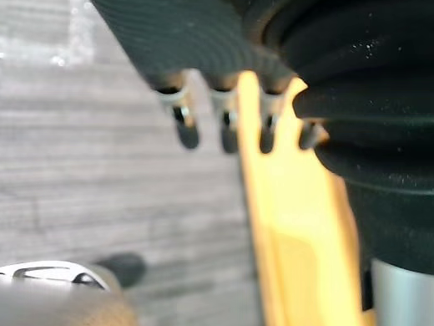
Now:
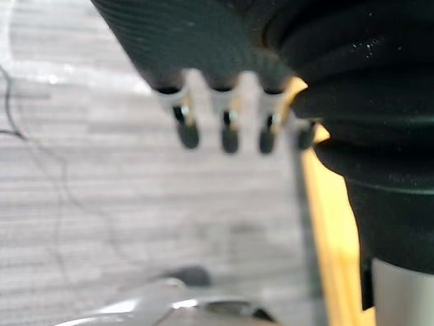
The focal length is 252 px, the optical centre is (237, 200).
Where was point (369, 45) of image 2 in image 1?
on the gripper
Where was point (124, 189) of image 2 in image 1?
[42, 173]
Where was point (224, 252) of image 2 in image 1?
[160, 238]
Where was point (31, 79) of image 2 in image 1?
out of view
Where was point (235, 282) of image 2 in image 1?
[171, 269]
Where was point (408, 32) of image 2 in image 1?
on the gripper
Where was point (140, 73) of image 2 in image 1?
on the gripper
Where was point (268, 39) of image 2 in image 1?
on the gripper
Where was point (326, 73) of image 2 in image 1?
on the gripper
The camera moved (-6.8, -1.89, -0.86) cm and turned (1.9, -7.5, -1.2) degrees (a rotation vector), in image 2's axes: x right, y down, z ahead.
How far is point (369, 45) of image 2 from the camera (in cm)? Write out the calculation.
Match in image 1: it moves with the camera, so can't triangulate
Depth by eye ≈ 5.4 cm
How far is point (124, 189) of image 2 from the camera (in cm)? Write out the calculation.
Match in image 1: (42, 173)
Lens distortion: small
Corrected for the turn = (42, 173) rotated by (-1.9, 7.5, 1.2) degrees = (91, 180)
Parallax in x = 91 - 124 = -33 px
Pixels from centre = 91 - 237 = -146 px
Depth = (focal length × move right - pixels from centre × move ahead) / parallax = (252 × (-6.8) - (-146) × (-0.86)) / (-33) = (-1713.6 - 125.56) / (-33) = -1839.16 / (-33) = 55.7 cm
